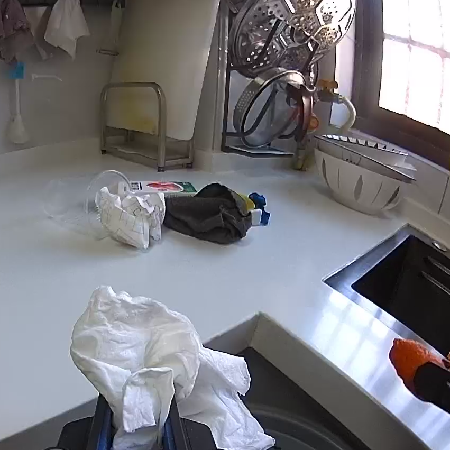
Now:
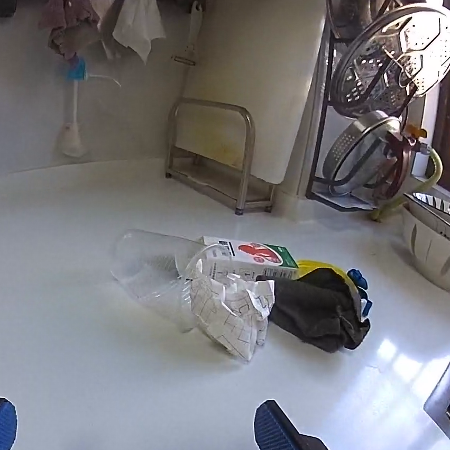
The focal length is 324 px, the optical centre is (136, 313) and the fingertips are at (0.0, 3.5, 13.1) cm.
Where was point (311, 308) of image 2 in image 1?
[200, 212]
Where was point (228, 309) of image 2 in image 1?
[121, 209]
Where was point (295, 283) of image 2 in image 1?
[188, 198]
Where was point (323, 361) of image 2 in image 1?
[215, 250]
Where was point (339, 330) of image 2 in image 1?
[223, 222]
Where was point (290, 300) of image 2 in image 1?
[183, 210]
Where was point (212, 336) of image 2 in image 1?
[116, 236]
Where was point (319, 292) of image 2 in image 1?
[207, 200]
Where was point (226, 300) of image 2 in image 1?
[122, 206]
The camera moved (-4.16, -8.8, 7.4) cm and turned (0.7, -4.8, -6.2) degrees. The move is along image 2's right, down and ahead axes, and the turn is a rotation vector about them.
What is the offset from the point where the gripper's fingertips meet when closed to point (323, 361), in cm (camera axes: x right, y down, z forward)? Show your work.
Match in image 1: (215, 250)
Lens distortion: too large to triangulate
Depth ≈ 23.1 cm
Right of the camera ≈ 15.2 cm
Down from the camera ≈ 3.9 cm
From the fingertips = (right, down, depth) - fingertips = (15.2, 3.9, 23.1) - (0.0, 3.5, 13.1) = (15.2, 0.4, 10.0) cm
Between the fingers? no
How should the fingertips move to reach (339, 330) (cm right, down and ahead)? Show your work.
Match in image 1: (223, 222)
Lens distortion: too large to triangulate
Depth ≈ 22.0 cm
Right of the camera ≈ 16.1 cm
Down from the camera ≈ 1.3 cm
From the fingertips = (right, down, depth) - fingertips = (16.1, 1.3, 22.0) - (0.0, 3.5, 13.1) = (16.1, -2.2, 8.9) cm
Between the fingers? no
